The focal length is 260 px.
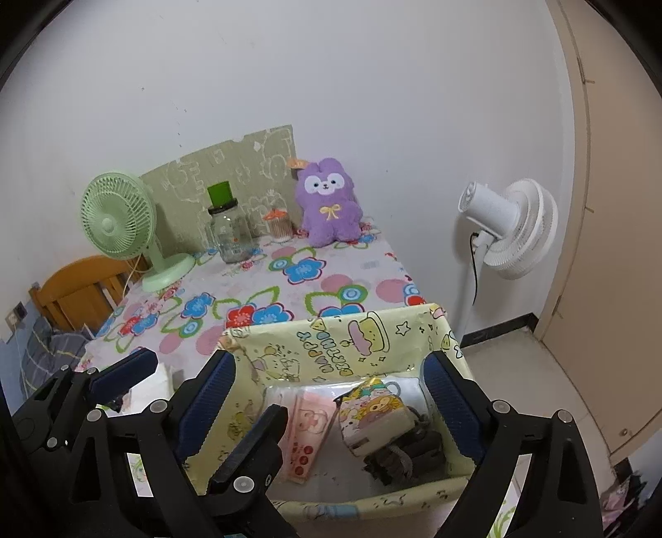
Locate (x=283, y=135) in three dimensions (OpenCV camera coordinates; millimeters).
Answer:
(-114, -371, 554)

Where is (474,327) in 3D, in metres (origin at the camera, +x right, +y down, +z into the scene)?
(0.678, 0.207, 1.038)

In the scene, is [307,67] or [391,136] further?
[391,136]

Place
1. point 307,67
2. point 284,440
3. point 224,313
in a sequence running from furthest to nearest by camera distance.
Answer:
point 307,67 → point 224,313 → point 284,440

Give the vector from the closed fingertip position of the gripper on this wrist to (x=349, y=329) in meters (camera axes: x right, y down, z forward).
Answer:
(0.017, 0.003, 0.084)

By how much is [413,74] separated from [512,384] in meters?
1.240

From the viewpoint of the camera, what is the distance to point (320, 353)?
0.738 ft

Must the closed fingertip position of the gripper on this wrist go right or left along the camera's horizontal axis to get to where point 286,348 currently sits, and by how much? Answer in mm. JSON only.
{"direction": "left", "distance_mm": 39}

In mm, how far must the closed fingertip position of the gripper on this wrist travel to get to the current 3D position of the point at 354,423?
77

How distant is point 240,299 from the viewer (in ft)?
1.447

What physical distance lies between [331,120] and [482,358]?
3.841 feet

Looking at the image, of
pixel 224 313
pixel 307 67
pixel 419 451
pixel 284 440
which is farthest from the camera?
pixel 307 67

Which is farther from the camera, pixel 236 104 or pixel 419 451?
pixel 236 104

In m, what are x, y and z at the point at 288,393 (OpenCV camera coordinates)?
(-0.042, 0.114, 0.245)

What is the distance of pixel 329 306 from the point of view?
0.384 m

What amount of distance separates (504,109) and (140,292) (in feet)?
3.919

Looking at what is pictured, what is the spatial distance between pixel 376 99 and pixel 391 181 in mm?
232

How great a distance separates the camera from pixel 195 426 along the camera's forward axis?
0.070m

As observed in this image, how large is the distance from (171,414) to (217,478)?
0.027 m

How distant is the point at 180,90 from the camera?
17.16 inches

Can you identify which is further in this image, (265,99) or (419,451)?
(265,99)

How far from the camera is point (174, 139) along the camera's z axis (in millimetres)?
511

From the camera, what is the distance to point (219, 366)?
0.098 metres

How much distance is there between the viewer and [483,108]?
1.698 ft

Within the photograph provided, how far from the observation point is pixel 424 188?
0.658 meters

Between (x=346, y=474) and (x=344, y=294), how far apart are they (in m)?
0.275

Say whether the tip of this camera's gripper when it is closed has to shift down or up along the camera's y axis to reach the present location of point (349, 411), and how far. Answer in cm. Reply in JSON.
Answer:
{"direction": "down", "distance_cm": 6.4}
